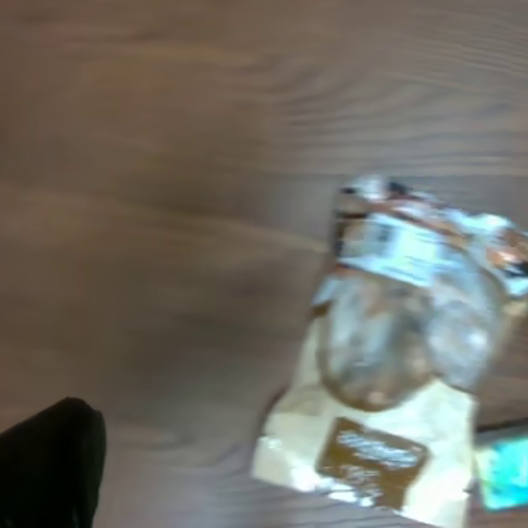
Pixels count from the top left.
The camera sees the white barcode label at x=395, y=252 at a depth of 34.1 cm.
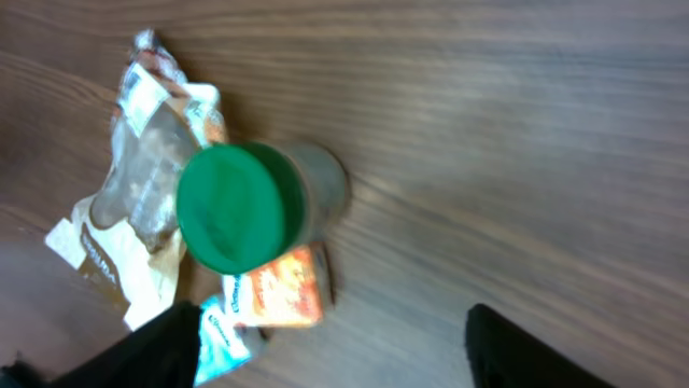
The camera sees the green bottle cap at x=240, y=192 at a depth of 16.3 cm.
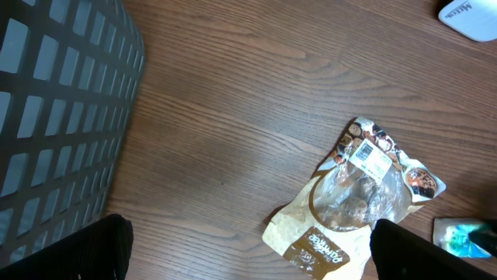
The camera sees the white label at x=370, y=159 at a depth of 34.8 cm.
